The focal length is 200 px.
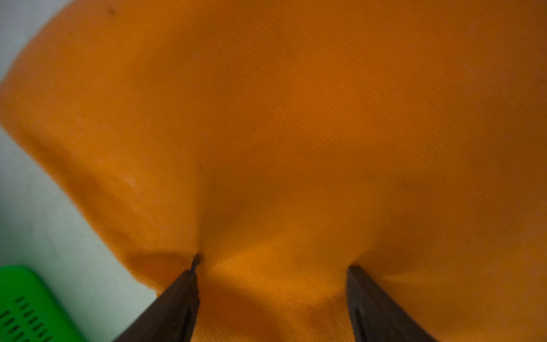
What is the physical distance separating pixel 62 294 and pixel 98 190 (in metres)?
0.171

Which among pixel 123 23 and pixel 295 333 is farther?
pixel 295 333

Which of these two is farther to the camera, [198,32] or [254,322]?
[254,322]

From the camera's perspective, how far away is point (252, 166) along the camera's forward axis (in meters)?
0.084

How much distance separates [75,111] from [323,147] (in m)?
0.107

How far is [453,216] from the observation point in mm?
78

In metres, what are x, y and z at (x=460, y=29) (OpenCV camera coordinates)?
(0.059, -0.042, 0.063)

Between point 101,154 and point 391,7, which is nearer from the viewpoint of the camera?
point 391,7

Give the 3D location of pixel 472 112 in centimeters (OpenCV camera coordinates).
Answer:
(6.7, -1.8, 6.8)

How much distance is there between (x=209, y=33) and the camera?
7.1cm

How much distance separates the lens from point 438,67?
0.219 feet

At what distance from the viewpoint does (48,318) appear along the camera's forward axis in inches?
6.98

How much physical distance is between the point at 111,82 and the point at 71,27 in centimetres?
2.5

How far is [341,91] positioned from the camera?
0.072 meters

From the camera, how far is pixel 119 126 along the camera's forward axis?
8.4 cm

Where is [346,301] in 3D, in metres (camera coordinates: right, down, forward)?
(0.034, 0.057, 0.093)

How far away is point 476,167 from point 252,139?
8.2 centimetres

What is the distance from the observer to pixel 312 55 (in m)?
0.070

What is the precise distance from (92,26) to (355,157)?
114 mm

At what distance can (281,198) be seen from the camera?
0.086m
